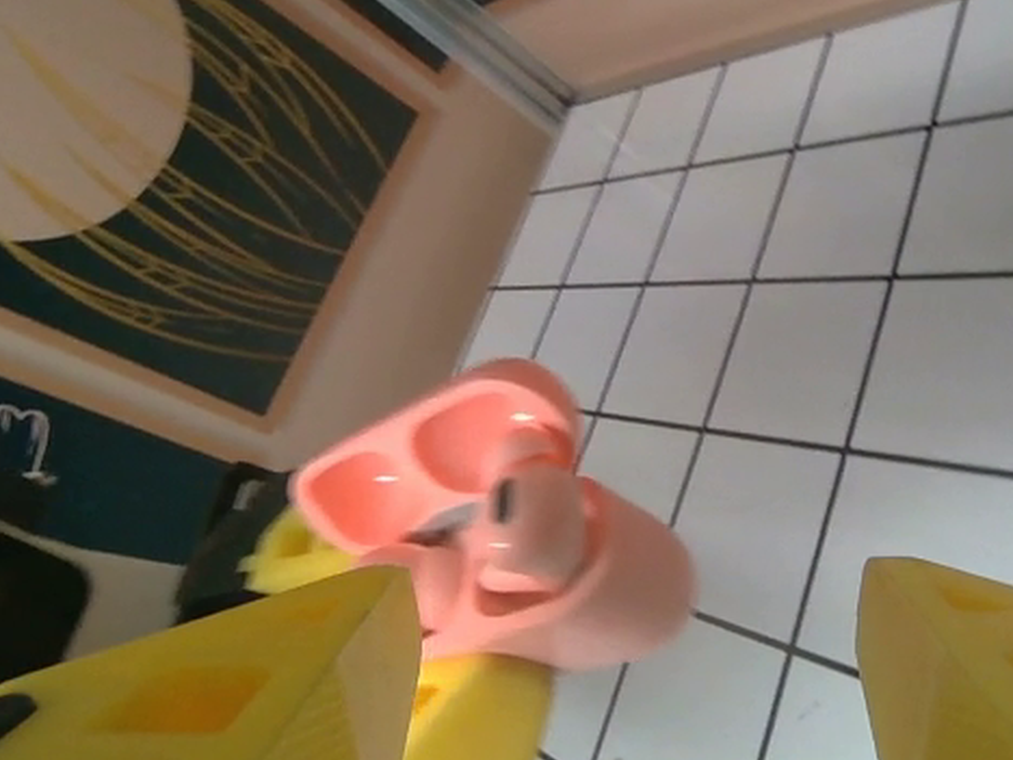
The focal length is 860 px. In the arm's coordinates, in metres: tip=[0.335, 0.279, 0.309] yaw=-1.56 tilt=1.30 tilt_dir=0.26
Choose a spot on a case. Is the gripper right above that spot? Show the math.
Case: at (579, 566)
Spot straight below the gripper: below the picture
Offset right in the picture ~ -0.024 m
Offset up in the picture ~ 0.016 m
Picture right, in the arm's axes = (cos(yaw), sin(yaw)) = (cos(-1.56), sin(-1.56)) = (0.011, -1.000)
Picture up, in the arm's axes = (-sin(yaw), cos(yaw)) = (1.000, 0.011)
Move = offset right * picture right + offset up * picture up = -0.024 * (0.011, -1.000) + 0.016 * (1.000, 0.011) = (0.016, 0.024) m
Target = tip + move = (0.335, 0.279) + (0.016, 0.024) = (0.351, 0.303) m
Distance to move = sqrt(0.016**2 + 0.024**2) = 0.029 m
Lined up (within 0.02 m)? 0.029 >= 0.02, so no
